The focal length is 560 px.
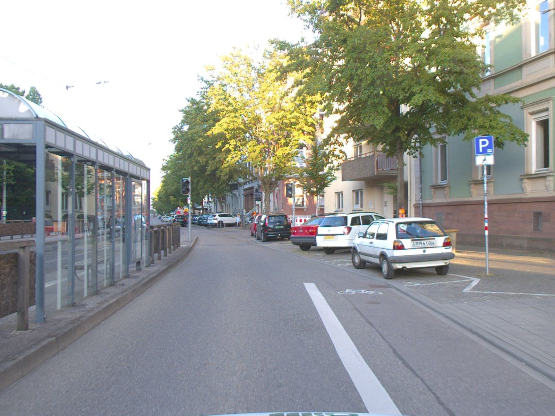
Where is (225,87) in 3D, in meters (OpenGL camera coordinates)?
(-3.91, 8.67, -42.26)

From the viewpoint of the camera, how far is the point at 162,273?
45.9 ft

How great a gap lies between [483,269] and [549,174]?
6.04m

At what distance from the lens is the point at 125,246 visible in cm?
1267

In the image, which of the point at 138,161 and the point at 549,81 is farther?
the point at 549,81

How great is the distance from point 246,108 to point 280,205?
44.5ft

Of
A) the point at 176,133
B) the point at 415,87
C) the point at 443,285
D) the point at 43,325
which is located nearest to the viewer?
the point at 43,325

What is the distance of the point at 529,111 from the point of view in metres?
19.8

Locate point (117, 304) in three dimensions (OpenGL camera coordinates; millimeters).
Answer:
(-2604, -1508, -9167)

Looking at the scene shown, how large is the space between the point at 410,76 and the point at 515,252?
6.68 metres

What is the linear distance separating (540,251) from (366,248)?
23.8 feet

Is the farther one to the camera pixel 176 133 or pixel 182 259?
pixel 176 133

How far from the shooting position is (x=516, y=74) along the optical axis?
20503 mm

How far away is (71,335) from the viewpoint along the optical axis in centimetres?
683

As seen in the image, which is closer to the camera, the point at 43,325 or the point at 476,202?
the point at 43,325

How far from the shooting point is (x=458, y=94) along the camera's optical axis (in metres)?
20.3

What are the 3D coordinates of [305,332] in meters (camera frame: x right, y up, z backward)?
(0.38, -1.60, -7.51)

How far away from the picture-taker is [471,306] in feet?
30.7

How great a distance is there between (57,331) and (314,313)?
3914mm

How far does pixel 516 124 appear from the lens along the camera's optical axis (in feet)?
67.1

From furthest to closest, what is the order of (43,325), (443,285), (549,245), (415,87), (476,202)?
(476,202)
(549,245)
(415,87)
(443,285)
(43,325)

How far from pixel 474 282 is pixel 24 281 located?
9.34 metres

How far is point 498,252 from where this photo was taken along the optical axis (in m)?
19.0
